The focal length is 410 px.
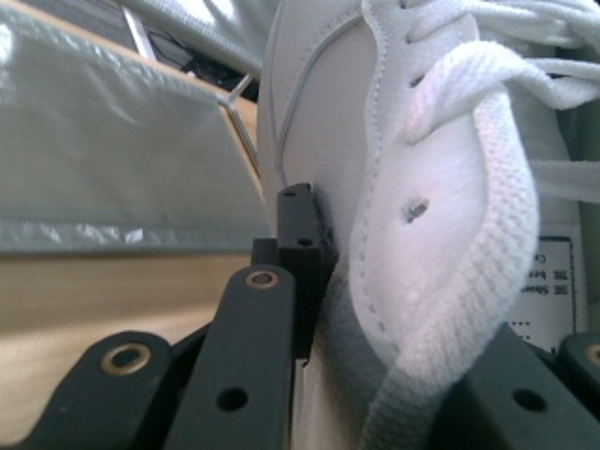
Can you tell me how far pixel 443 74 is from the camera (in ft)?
0.26

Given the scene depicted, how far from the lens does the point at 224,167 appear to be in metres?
0.51

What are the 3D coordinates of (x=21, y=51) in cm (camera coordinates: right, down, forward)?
(-24.9, -15.5, 36.0)

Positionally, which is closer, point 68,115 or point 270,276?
point 270,276

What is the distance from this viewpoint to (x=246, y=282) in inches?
3.07

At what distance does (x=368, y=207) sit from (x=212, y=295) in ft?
1.04

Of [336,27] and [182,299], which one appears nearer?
[336,27]

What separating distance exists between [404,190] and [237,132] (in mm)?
533

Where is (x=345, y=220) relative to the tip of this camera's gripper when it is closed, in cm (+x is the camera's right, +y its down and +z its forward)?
(0.1, -0.3, -1.7)

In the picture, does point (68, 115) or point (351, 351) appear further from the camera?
point (68, 115)

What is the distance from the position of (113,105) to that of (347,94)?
382mm

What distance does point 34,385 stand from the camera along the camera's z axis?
234 mm

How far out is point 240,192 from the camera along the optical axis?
504 mm

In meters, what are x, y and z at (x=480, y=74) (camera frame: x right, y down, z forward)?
(0.034, -0.028, 0.076)

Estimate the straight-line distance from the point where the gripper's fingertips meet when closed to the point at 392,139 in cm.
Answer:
3.6

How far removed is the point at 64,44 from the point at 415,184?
0.46 metres

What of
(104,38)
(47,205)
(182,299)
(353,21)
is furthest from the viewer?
(104,38)

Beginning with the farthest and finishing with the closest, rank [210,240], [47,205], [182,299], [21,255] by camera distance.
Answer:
[210,240] → [182,299] → [47,205] → [21,255]

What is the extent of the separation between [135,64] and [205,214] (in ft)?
0.69

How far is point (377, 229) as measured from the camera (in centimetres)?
7.7

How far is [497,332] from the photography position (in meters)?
0.07

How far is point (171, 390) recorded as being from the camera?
2.45 inches

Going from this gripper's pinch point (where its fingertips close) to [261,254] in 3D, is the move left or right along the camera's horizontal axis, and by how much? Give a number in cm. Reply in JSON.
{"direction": "left", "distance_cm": 1.9}

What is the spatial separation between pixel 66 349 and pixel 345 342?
24.7 cm

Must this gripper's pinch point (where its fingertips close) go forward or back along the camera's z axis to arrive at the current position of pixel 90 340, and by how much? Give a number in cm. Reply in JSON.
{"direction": "forward", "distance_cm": 16.1}

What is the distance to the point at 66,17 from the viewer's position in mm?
430

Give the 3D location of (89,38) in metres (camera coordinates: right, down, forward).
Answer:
(-0.230, -0.203, 0.440)
